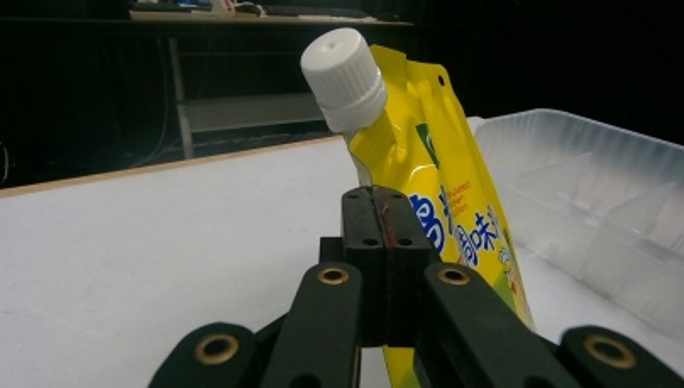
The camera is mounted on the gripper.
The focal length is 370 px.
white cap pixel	(341, 77)
